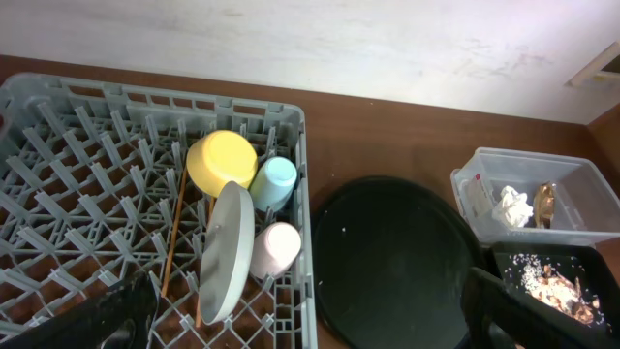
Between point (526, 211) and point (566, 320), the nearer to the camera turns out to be point (566, 320).
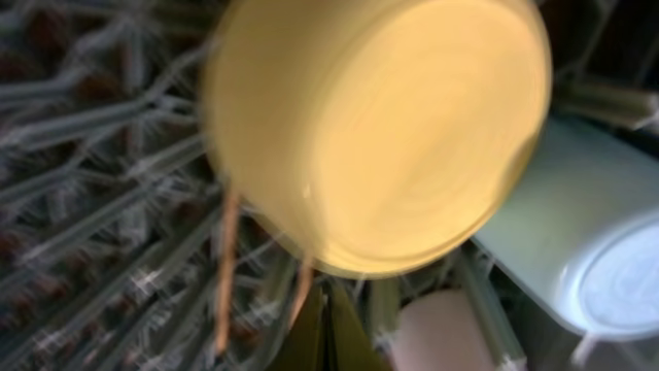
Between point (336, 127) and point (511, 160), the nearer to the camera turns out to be point (336, 127).
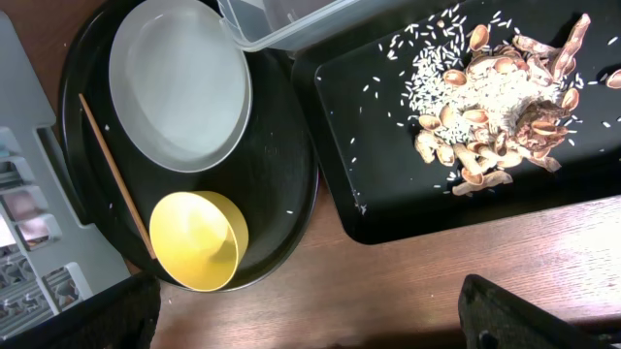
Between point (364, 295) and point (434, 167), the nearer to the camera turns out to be point (434, 167).
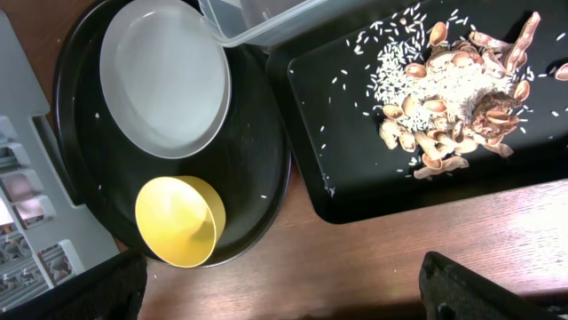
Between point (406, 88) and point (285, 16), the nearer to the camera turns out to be point (285, 16).
